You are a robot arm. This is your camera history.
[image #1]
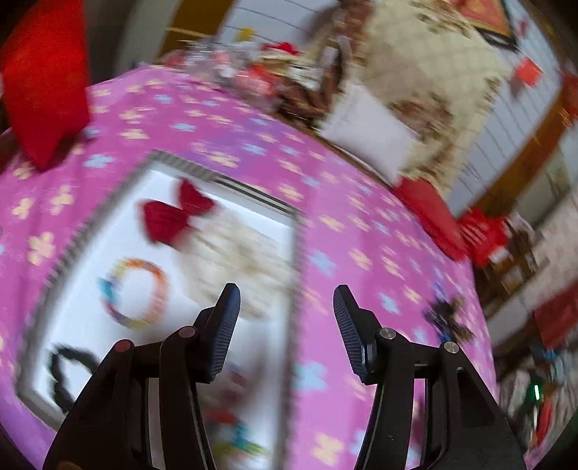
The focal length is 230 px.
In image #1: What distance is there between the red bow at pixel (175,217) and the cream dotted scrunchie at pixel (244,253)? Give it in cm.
roughly 8.4 centimeters
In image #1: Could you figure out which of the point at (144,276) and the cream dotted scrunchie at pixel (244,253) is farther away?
the cream dotted scrunchie at pixel (244,253)
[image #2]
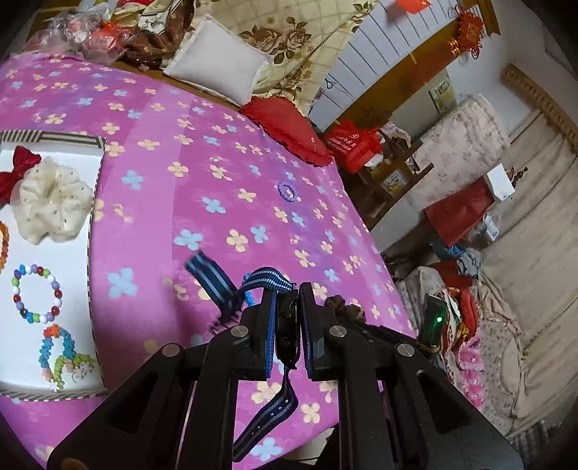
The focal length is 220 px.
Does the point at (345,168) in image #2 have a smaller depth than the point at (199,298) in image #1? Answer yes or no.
no
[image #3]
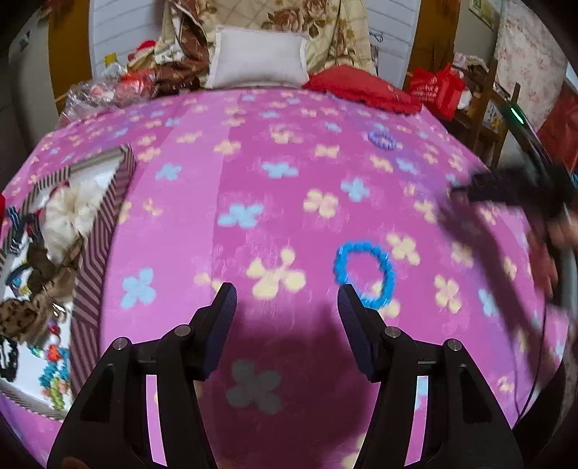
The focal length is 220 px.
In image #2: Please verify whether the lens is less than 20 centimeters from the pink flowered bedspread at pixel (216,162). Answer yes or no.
no
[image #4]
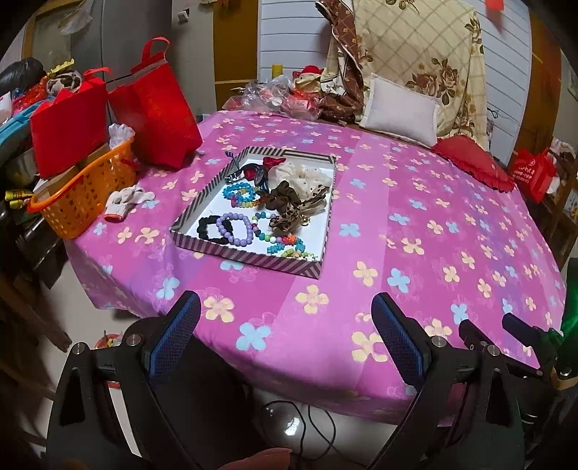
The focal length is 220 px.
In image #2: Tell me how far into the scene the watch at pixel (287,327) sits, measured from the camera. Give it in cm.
roughly 9.5 centimeters
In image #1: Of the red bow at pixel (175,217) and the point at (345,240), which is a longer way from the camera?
the point at (345,240)
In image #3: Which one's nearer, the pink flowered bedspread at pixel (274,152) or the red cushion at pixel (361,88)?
the pink flowered bedspread
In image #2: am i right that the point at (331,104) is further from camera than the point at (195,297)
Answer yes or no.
yes
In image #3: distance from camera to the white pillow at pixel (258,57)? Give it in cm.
roughly 66.7 centimeters
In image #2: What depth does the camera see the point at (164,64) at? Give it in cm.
roughly 57.0 centimeters
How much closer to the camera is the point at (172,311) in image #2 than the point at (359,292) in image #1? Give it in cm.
10.6 centimeters
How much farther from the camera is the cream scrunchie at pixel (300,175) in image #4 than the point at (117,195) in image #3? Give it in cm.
23.7 centimeters
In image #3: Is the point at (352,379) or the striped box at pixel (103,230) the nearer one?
the point at (352,379)
